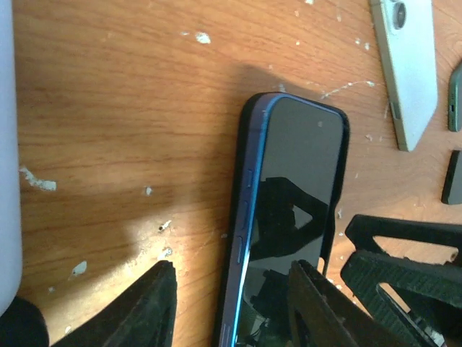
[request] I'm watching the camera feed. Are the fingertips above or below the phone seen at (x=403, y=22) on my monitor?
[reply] below
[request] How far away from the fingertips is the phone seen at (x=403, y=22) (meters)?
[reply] approximately 0.195m
